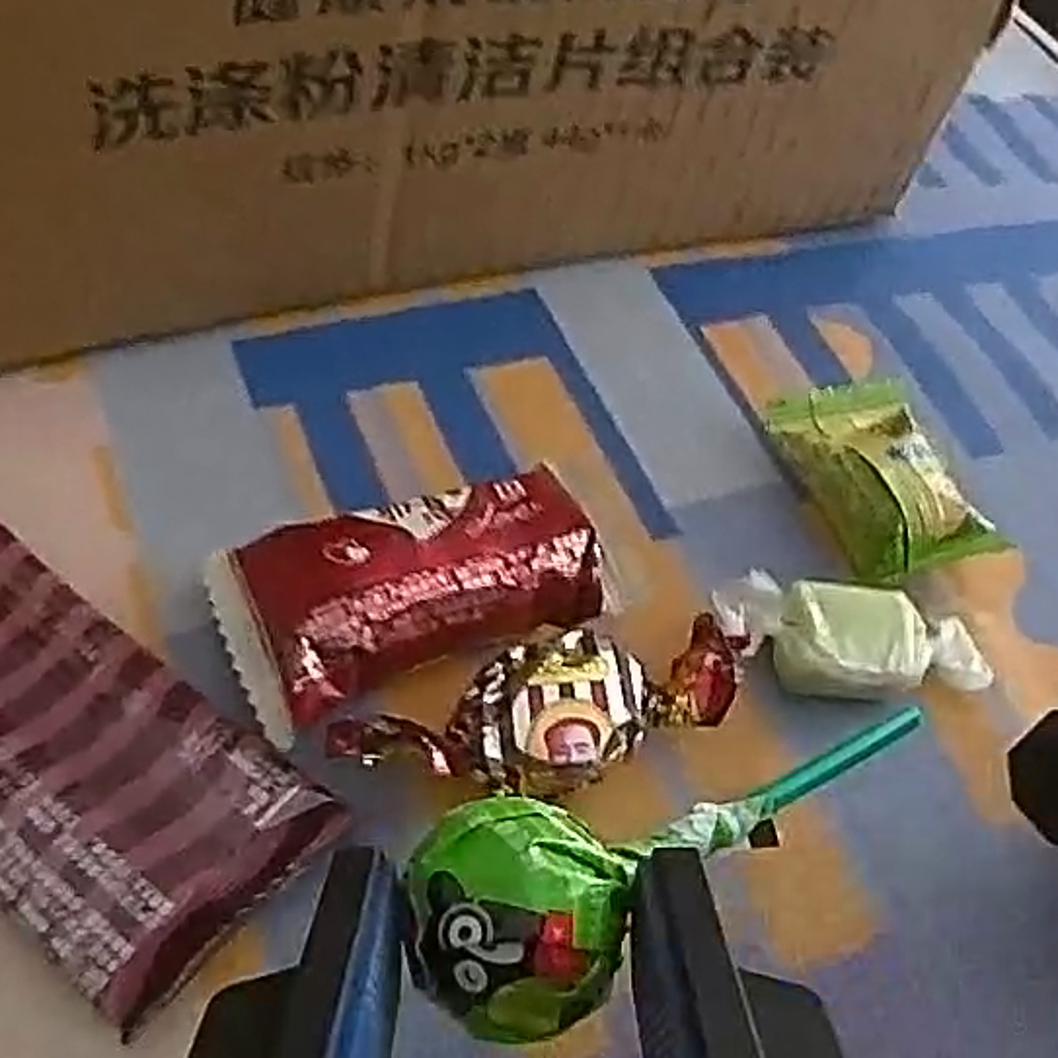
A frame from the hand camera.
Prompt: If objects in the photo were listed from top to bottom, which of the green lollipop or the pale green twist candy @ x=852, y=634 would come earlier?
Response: The pale green twist candy

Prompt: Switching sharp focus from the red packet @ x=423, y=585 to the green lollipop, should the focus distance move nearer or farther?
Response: Nearer

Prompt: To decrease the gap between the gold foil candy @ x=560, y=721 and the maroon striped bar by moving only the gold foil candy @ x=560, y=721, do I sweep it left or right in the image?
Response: Left

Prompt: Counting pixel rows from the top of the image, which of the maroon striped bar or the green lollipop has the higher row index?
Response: The green lollipop

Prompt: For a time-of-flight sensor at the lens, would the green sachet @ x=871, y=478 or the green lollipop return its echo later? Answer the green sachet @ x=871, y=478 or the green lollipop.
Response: The green sachet

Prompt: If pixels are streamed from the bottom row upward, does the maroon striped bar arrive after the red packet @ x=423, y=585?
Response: No

